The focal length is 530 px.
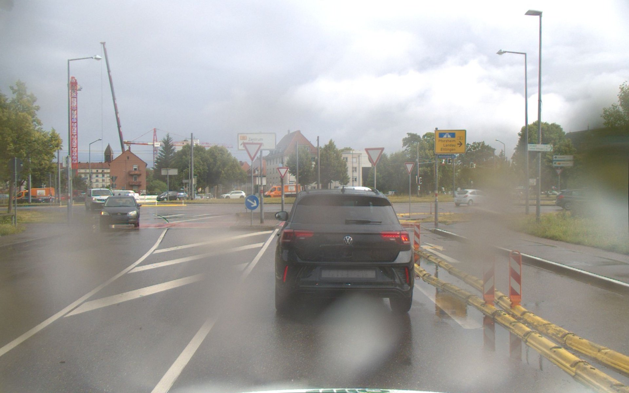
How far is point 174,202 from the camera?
59.5 m

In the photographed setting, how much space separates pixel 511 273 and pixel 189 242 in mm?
11649

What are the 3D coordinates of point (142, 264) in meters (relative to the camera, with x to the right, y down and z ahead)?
(-3.97, 1.51, 11.84)

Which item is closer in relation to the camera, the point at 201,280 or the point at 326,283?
the point at 326,283

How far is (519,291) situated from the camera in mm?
7042

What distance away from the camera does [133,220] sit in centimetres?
2548

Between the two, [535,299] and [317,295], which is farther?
[535,299]

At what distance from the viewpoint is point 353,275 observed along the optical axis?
6275 millimetres

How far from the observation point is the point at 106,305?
7.39m

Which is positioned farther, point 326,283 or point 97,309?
point 97,309

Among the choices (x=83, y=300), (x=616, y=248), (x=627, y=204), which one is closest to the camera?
(x=83, y=300)

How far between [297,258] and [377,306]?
1.09 metres

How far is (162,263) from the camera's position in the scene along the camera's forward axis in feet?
38.5

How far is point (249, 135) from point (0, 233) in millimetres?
10966

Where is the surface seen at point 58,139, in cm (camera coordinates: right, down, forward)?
(-1748, -343, 3537)

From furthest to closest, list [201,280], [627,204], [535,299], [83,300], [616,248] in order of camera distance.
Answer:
1. [627,204]
2. [616,248]
3. [201,280]
4. [83,300]
5. [535,299]

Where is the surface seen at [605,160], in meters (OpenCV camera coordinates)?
(13.36, -1.46, 24.72)

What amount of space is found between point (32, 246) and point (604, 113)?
990 inches

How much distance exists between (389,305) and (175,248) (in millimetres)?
10151

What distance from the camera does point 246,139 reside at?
25.2 meters

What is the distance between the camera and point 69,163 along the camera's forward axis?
2734 cm

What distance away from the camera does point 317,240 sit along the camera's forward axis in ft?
20.5

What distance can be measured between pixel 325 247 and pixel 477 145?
67.8ft
